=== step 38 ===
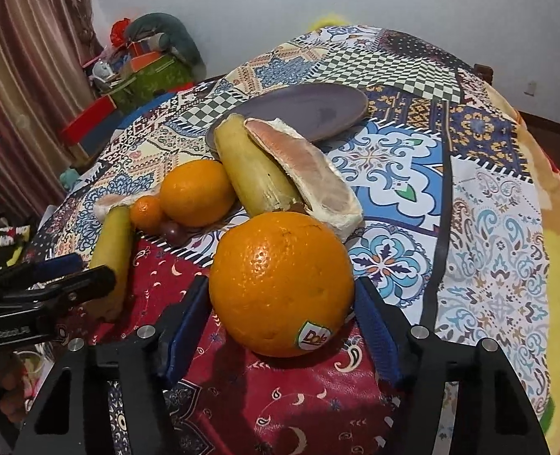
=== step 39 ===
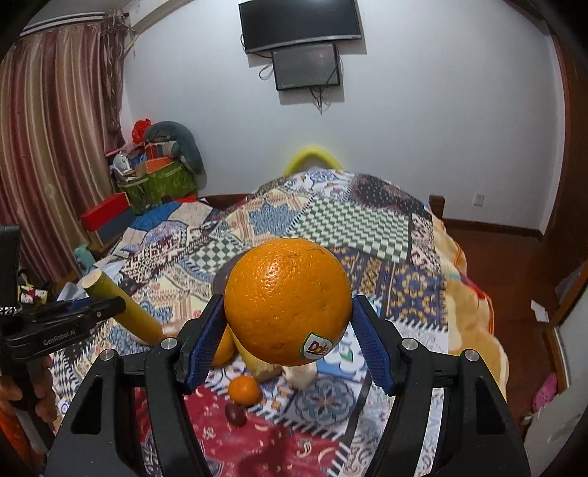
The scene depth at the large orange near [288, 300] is 4 inches.
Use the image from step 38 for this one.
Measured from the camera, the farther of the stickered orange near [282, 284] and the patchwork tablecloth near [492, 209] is the patchwork tablecloth.
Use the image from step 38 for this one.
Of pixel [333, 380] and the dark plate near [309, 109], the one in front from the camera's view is pixel [333, 380].
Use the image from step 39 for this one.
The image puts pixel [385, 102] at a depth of 43 inches.
